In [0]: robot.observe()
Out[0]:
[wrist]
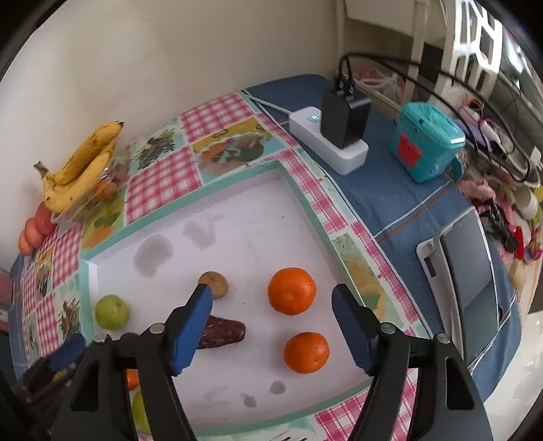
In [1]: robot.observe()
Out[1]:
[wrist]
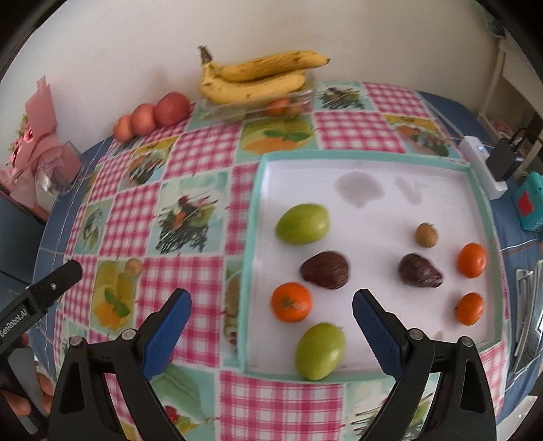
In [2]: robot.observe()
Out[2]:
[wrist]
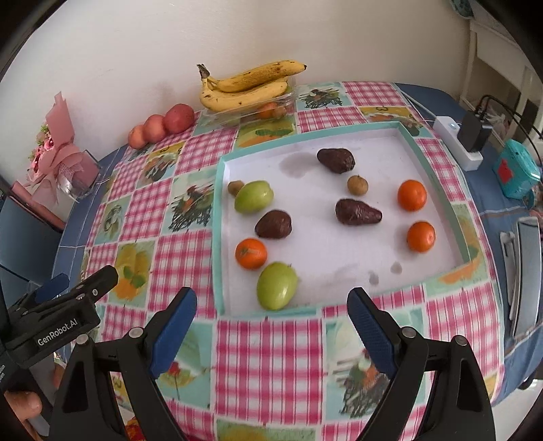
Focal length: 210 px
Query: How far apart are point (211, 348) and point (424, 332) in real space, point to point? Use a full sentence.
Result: From point (211, 348) to point (424, 332) it is 24.4 cm.
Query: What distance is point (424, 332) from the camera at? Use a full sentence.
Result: Measured from the camera, point (424, 332) is 16.0 cm away.
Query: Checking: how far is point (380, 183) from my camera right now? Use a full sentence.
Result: Point (380, 183) is at a depth of 24.2 cm.
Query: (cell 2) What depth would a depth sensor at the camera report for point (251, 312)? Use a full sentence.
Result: The distance from the camera to point (251, 312) is 22.0 cm.
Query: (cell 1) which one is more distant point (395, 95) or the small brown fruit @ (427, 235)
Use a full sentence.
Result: When point (395, 95) and the small brown fruit @ (427, 235) are compared by camera distance, the farther is point (395, 95).
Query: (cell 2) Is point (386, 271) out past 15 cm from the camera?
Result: Yes
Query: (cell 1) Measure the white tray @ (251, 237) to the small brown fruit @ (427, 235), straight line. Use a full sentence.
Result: The distance separating the white tray @ (251, 237) and the small brown fruit @ (427, 235) is roughly 17.6 cm.
